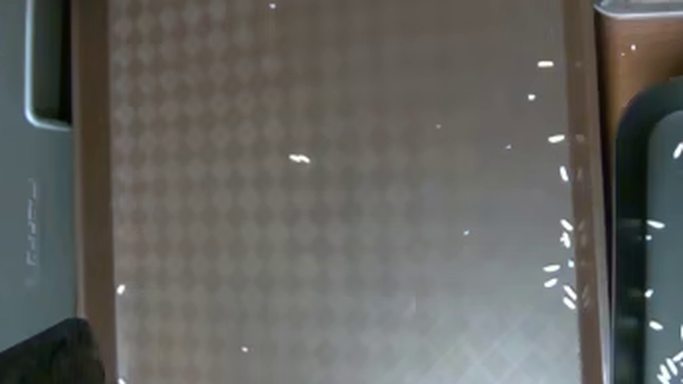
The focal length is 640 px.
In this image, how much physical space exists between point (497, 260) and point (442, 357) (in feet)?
0.175

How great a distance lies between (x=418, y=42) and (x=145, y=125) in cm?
17.5

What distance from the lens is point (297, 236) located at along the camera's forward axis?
33.7 cm

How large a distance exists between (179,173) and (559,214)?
212 mm

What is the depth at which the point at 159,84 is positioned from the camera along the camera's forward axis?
1.244 feet

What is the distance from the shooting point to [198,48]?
1.194ft

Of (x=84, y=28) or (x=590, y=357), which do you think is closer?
(x=590, y=357)

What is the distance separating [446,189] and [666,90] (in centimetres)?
10.5

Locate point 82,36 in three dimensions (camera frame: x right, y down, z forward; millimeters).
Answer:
(-155, -94, 399)

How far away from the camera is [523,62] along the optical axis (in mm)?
275

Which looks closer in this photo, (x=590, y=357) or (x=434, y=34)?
(x=590, y=357)

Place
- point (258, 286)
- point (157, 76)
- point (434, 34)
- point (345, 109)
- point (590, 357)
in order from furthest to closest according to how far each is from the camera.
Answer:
point (157, 76)
point (258, 286)
point (345, 109)
point (434, 34)
point (590, 357)

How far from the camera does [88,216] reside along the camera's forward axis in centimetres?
40.6

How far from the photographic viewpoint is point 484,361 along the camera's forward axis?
291mm

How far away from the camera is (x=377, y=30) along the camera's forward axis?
310 millimetres

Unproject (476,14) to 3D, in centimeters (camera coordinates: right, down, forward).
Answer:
(6.2, -8.1, 28.5)

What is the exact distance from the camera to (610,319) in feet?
0.848

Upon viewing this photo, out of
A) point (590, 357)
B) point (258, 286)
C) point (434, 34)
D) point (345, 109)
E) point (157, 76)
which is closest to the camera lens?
point (590, 357)

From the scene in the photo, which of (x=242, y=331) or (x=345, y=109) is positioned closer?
(x=345, y=109)

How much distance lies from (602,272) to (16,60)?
33.3cm

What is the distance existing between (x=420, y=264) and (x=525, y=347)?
6.0 centimetres

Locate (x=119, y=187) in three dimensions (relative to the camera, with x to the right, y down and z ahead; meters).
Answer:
(-0.130, -0.004, 0.396)

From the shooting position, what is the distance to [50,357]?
0.090 meters
